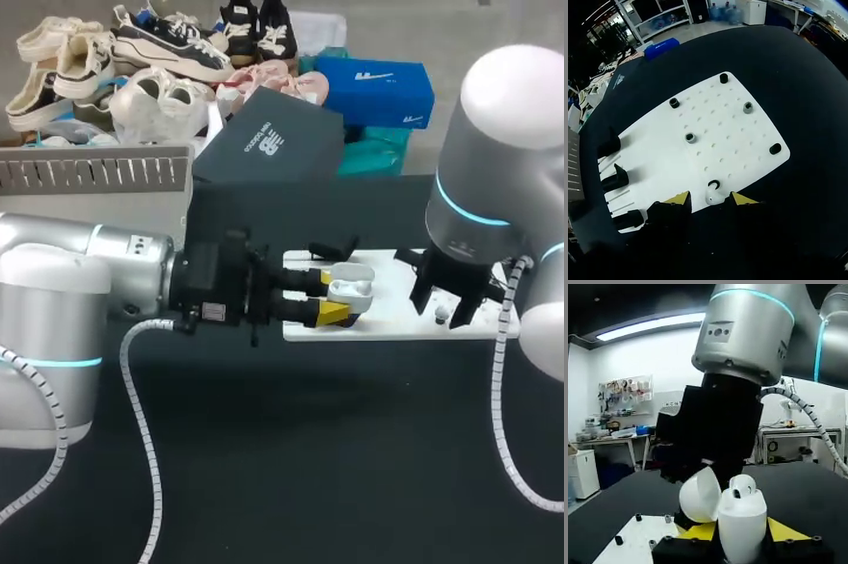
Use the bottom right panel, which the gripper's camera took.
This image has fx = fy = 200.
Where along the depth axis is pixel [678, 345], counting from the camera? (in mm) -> 3256mm
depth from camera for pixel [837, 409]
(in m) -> 2.464m
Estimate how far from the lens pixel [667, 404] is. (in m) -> 3.254m
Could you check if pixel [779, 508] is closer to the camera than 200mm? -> Nope
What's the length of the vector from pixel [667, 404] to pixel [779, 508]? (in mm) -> 3047mm
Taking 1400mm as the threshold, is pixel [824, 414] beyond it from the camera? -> Yep
